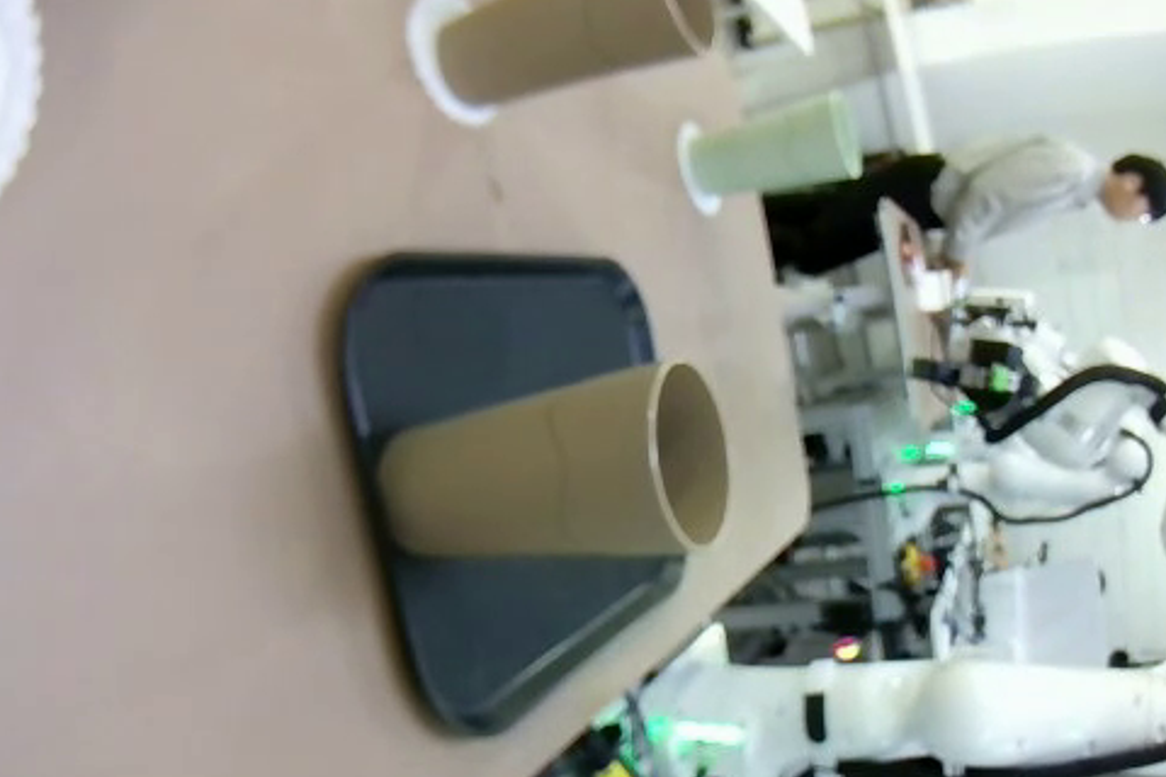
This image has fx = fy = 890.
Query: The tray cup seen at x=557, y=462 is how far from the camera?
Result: 363 millimetres
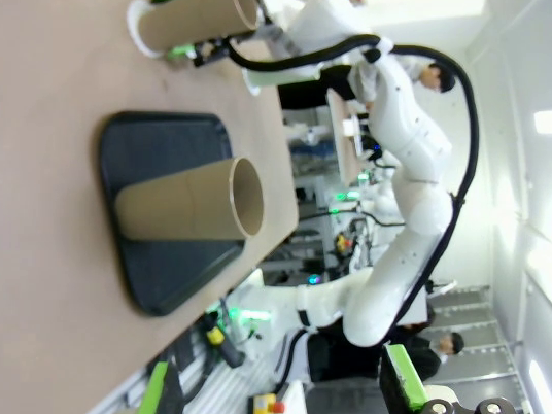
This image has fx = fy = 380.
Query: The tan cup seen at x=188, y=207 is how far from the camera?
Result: 365 millimetres
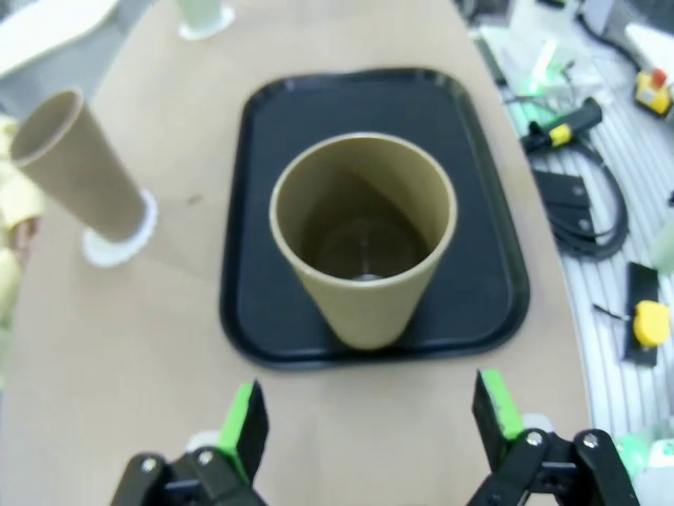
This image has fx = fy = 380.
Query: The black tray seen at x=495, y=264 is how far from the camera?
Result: 322 millimetres
